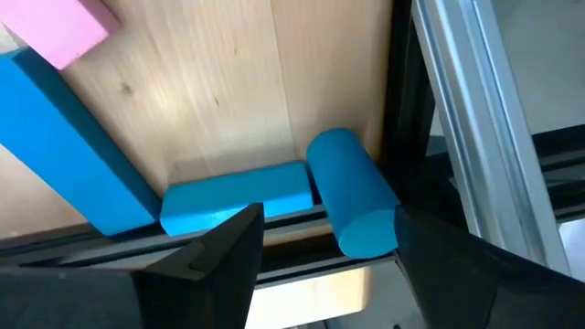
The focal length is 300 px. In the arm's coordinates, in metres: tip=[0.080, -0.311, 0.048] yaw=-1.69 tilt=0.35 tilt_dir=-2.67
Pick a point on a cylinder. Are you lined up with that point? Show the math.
Cylinder: at (352, 191)
Going straight down, the gripper lands at: (291, 134)
Gap right in the picture ≈ 0.017 m
Gap up in the picture ≈ -0.003 m
Picture right, in the arm's axes = (cos(yaw), sin(yaw)) = (cos(-1.69), sin(-1.69)) = (-0.119, -0.993)
Picture up, in the arm's axes = (-sin(yaw), cos(yaw)) = (0.993, -0.119)
Move = gap right · picture right + gap up · picture up = 0.017 · (-0.119, -0.993) + (-0.003) · (0.993, -0.119) = (-0.005, -0.017) m
New position = tip + move = (0.080, -0.311) + (-0.005, -0.017) = (0.075, -0.328) m
Distance to move = √((-0.005)² + (-0.017)²) = 0.018 m
Lined up (within 0.02 m)? 0.018 < 0.02, so yes
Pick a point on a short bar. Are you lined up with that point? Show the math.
Short bar: at (237, 194)
Going straight down, the gripper lands at: (291, 134)
Gap right in the picture ≈ -0.032 m
Gap up in the picture ≈ -0.023 m
Picture right, in the arm's axes = (cos(yaw), sin(yaw)) = (cos(-1.69), sin(-1.69)) = (-0.119, -0.993)
Picture up, in the arm's axes = (-sin(yaw), cos(yaw)) = (0.993, -0.119)
Move = gap right · picture right + gap up · picture up = -0.032 · (-0.119, -0.993) + (-0.023) · (0.993, -0.119) = (-0.019, 0.035) m
New position = tip + move = (0.080, -0.311) + (-0.019, 0.035) = (0.061, -0.276) m
Distance to move = √((-0.019)² + 0.035²) = 0.040 m
Lined up (within 0.02 m)? 0.040 ≥ 0.02, so no
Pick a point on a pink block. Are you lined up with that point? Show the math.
Pink block: at (79, 26)
Going straight down, the gripper lands at: (291, 134)
Gap right in the picture ≈ -0.076 m
Gap up in the picture ≈ 0.060 m
Picture right, in the arm's axes = (cos(yaw), sin(yaw)) = (cos(-1.69), sin(-1.69)) = (-0.119, -0.993)
Picture up, in the arm's axes = (-sin(yaw), cos(yaw)) = (0.993, -0.119)
Move = gap right · picture right + gap up · picture up = -0.076 · (-0.119, -0.993) + 0.060 · (0.993, -0.119) = (0.069, 0.068) m
New position = tip + move = (0.080, -0.311) + (0.069, 0.068) = (0.149, -0.243) m
Distance to move = √(0.069² + 0.068²) = 0.097 m
Lined up (within 0.02 m)? 0.097 ≥ 0.02, so no
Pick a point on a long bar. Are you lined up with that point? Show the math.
Long bar: at (63, 145)
Going straight down, the gripper lands at: (291, 134)
Gap right in the picture ≈ -0.101 m
Gap up in the picture ≈ 0.014 m (as if seen from straight overhead; perspective puts the point's pixel below the landing spot)
Picture right, in the arm's axes = (cos(yaw), sin(yaw)) = (cos(-1.69), sin(-1.69)) = (-0.119, -0.993)
Picture up, in the arm's axes = (-sin(yaw), cos(yaw)) = (0.993, -0.119)
Move = gap right · picture right + gap up · picture up = -0.101 · (-0.119, -0.993) + 0.014 · (0.993, -0.119) = (0.026, 0.099) m
New position = tip + move = (0.080, -0.311) + (0.026, 0.099) = (0.106, -0.212) m
Distance to move = √(0.026² + 0.099²) = 0.102 m
Lined up (within 0.02 m)? 0.102 ≥ 0.02, so no
